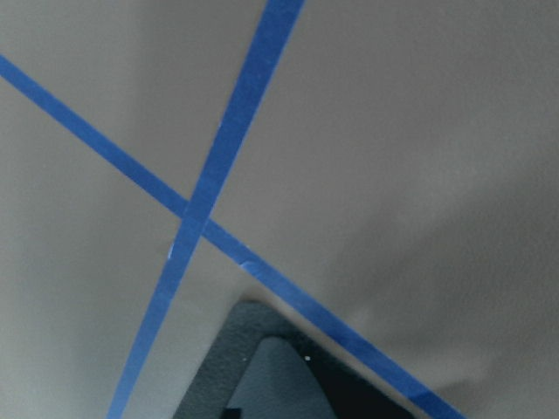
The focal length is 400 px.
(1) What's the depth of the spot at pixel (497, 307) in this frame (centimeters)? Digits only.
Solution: 11.7
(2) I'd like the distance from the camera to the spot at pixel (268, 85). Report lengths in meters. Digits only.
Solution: 0.123
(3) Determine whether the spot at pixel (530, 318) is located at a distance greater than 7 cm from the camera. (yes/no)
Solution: Yes
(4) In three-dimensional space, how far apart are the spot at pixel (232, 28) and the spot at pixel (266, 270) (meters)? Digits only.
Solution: 0.084
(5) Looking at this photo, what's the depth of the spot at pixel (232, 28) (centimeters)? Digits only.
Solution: 12.1
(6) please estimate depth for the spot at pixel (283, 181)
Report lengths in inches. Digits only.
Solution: 5.3
